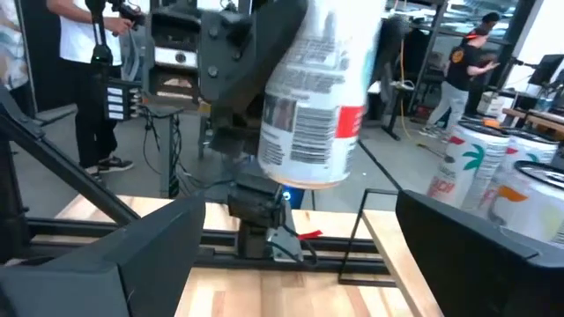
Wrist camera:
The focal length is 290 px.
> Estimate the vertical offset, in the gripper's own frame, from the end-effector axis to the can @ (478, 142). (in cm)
down 3.9
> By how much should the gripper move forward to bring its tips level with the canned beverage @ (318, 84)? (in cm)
4.5
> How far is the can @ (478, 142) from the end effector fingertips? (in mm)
287
